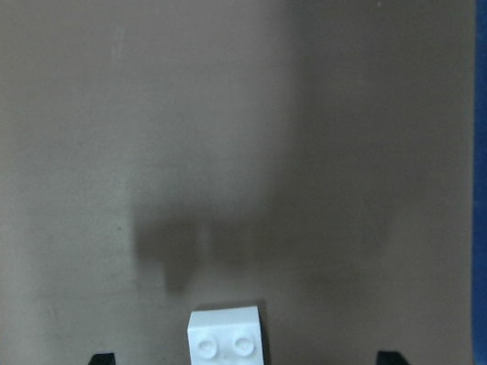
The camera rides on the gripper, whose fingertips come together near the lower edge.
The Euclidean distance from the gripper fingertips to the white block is 2.4 centimeters.
